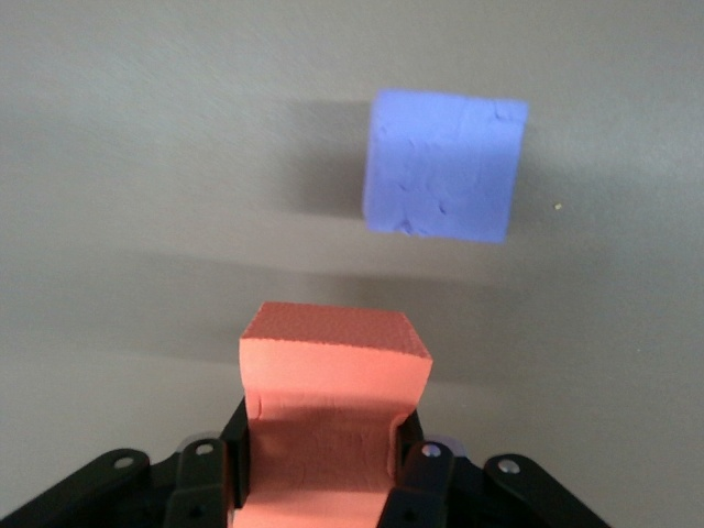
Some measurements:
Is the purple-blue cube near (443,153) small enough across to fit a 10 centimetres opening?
Yes.
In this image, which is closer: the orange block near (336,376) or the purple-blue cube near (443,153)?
The orange block.
